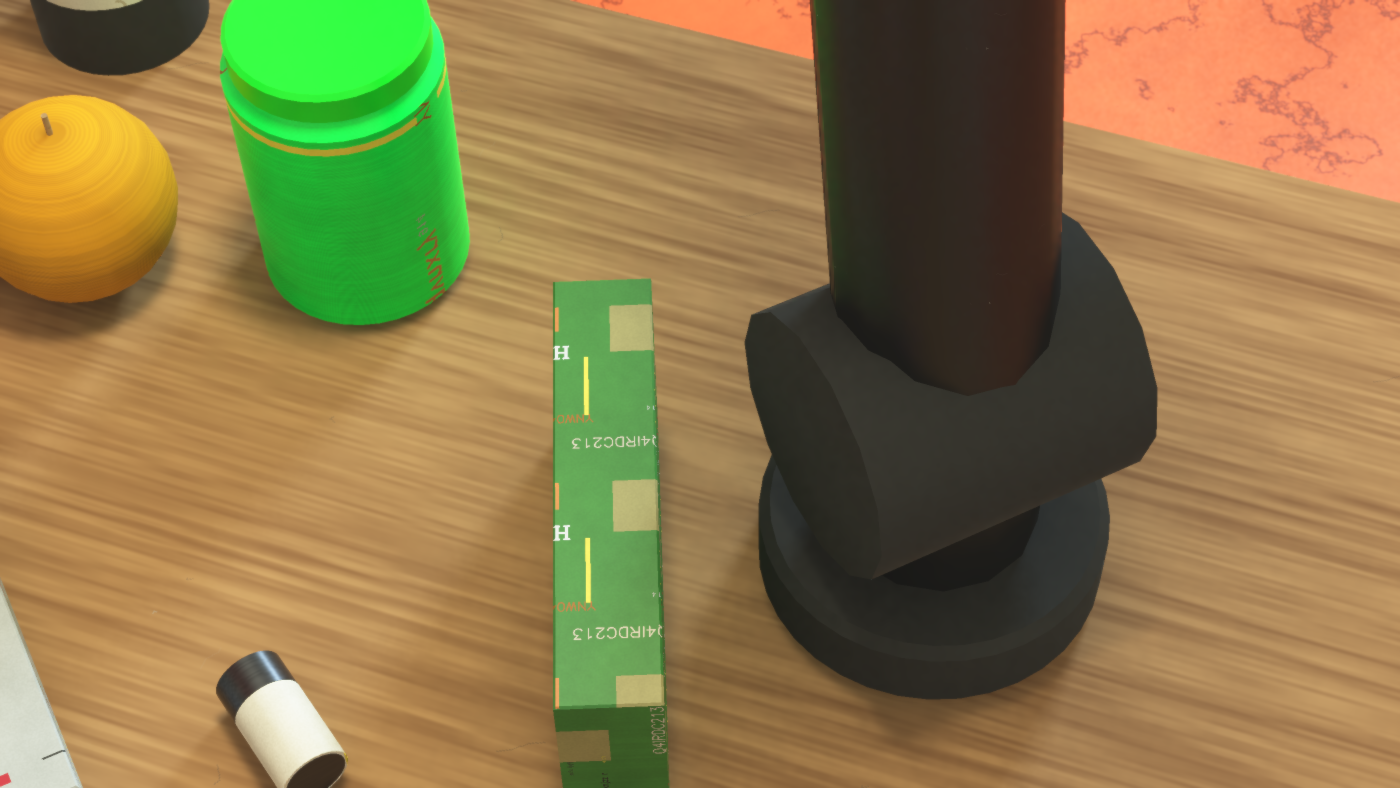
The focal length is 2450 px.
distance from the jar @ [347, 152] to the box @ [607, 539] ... 0.188 meters
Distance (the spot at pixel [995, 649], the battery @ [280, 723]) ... 0.252 meters
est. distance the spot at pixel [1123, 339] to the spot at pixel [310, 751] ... 0.312 meters
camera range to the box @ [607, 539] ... 0.826 meters
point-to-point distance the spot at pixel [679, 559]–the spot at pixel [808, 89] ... 0.249 meters
